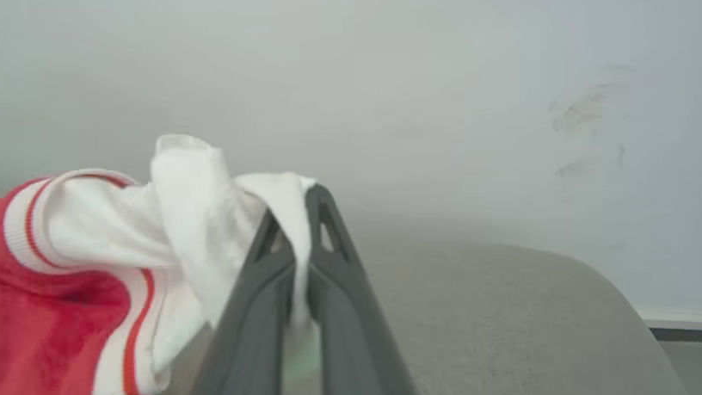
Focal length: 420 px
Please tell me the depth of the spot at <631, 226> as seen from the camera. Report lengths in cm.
About 65.5 centimeters

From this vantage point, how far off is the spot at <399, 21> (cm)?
About 47.4 centimeters

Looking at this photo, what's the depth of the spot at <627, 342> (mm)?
About 422 millimeters

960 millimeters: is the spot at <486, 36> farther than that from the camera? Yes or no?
No

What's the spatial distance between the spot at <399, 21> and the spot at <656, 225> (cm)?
About 48.7 centimeters

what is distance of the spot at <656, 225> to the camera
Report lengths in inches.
About 25.8 inches

